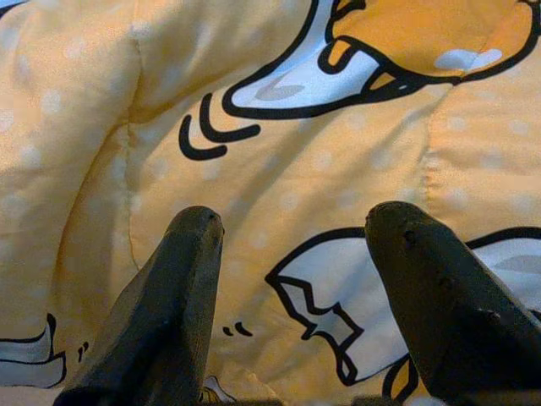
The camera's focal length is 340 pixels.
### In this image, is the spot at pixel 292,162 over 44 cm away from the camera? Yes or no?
no

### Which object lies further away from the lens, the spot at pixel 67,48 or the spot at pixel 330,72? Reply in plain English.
the spot at pixel 330,72

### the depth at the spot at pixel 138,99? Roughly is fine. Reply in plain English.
18 cm or so.

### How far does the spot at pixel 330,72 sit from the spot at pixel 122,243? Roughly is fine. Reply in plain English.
approx 16 cm

